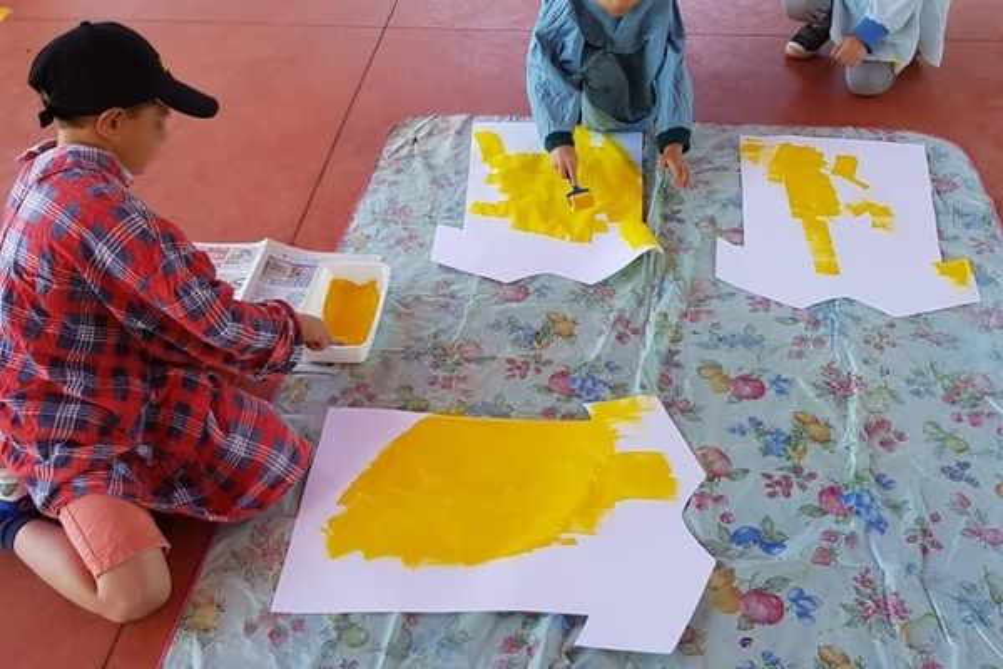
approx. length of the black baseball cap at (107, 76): 0.23 m
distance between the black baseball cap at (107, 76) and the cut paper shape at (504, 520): 0.77 m
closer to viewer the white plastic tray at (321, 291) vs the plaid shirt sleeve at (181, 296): The plaid shirt sleeve
